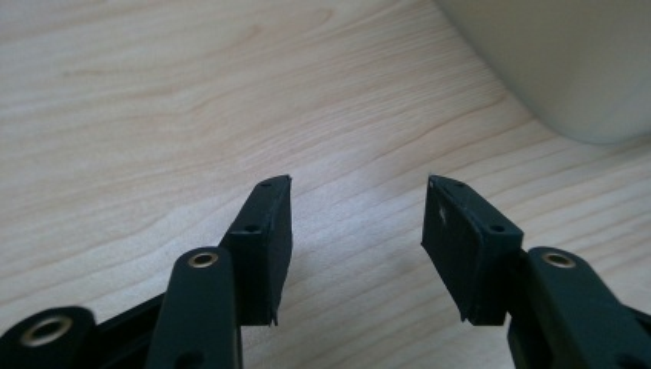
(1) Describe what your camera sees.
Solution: Two black gripper fingers are spread open above a light wood-grain surface, with part of a smooth, pale greyish object at the upper right.
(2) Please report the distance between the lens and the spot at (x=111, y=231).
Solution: 12.1 centimeters
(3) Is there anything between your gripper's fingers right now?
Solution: No, your gripper is open and there is nothing between its fingers.
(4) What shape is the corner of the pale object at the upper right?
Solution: Its visible corner is rounded.
